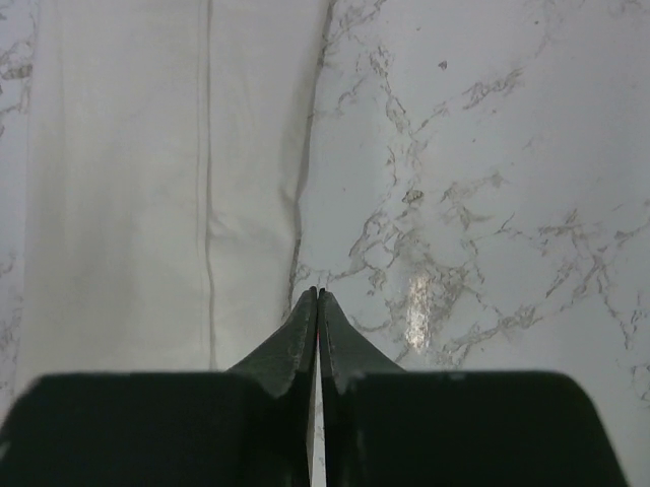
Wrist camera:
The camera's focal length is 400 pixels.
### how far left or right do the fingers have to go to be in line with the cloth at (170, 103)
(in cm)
9.7 cm left

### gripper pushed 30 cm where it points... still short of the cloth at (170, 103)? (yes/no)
no

